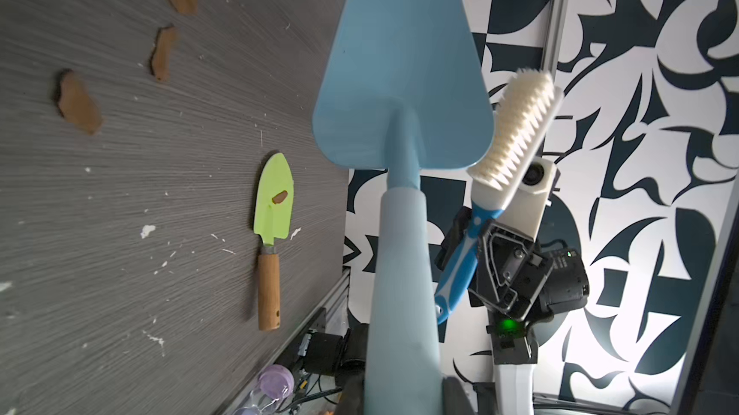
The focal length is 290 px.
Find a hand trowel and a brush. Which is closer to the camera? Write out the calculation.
Hand trowel: pixel (274, 200), depth ≈ 35.2 cm
Brush: pixel (531, 102), depth ≈ 19.3 cm
Compare the depths: 19.3 < 35.2
Closer to the camera: brush
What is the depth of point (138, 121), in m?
0.182
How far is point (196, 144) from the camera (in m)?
0.230
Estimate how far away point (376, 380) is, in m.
0.076
